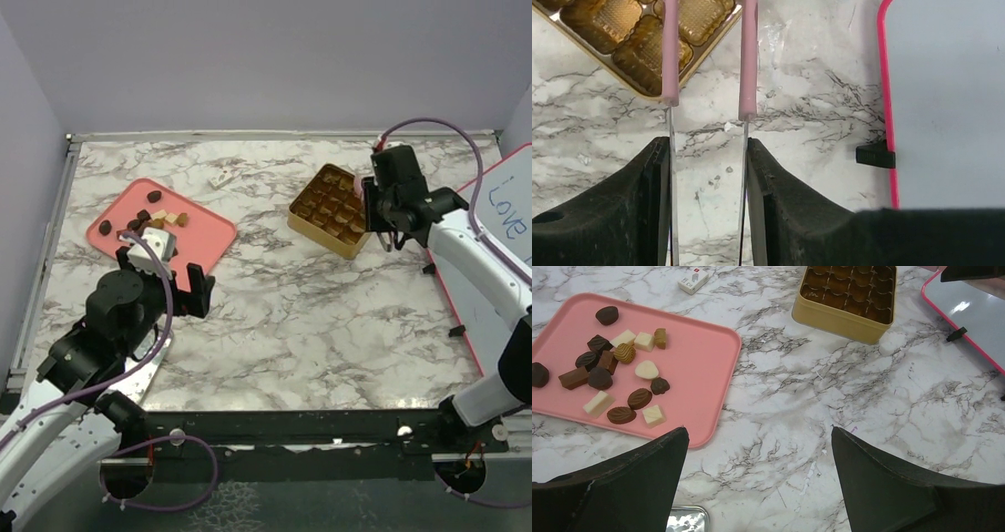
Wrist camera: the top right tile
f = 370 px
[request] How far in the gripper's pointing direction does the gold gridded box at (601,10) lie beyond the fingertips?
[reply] Around 15.5 centimeters
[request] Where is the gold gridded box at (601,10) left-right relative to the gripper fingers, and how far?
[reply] Left by 8.8 centimeters
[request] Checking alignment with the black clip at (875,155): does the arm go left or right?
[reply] Right
